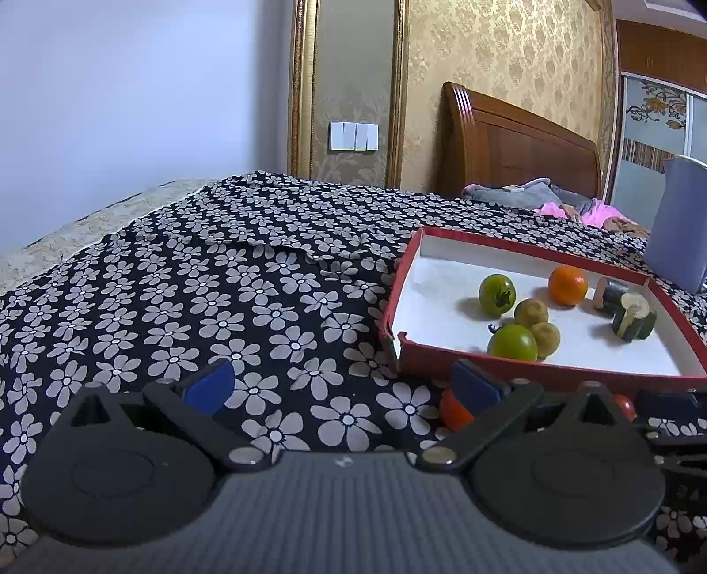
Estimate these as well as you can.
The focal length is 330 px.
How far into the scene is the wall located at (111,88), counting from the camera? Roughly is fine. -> About 57 centimetres.
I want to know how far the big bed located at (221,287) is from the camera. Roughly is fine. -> About 28 centimetres.
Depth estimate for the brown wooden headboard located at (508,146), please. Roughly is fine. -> About 126 centimetres.
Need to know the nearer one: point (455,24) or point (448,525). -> Point (448,525).
